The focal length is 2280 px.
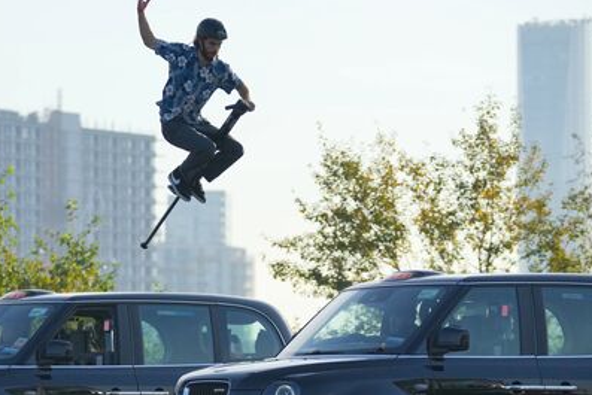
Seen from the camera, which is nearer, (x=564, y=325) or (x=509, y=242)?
(x=564, y=325)

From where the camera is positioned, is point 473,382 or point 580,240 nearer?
point 473,382

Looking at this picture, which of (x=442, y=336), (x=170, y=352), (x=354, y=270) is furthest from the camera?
(x=354, y=270)

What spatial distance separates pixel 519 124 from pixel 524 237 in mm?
3489

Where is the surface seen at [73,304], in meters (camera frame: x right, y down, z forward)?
(-1.98, 0.96, 20.27)

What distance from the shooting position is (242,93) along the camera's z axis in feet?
61.0

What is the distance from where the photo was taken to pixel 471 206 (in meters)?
62.5

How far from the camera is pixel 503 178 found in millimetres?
63022

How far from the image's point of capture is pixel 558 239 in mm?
61131

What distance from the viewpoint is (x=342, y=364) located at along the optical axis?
17112 mm

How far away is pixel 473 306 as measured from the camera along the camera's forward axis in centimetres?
1788

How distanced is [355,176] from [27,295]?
1650 inches

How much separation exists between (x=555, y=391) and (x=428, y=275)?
1367mm

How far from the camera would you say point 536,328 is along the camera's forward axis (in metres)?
18.0

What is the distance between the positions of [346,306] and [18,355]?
3.32m

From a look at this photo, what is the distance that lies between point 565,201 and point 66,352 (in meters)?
40.9

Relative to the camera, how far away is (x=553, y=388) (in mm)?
17824

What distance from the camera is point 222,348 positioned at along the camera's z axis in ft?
67.9

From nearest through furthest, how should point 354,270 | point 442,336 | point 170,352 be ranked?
point 442,336
point 170,352
point 354,270

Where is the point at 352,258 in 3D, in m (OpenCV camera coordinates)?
(1.52, 1.64, 61.05)

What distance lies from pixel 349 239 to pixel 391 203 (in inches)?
62.4

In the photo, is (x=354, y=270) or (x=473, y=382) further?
(x=354, y=270)

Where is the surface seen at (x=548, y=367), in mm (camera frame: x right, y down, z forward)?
(1974, 1332, 17872)
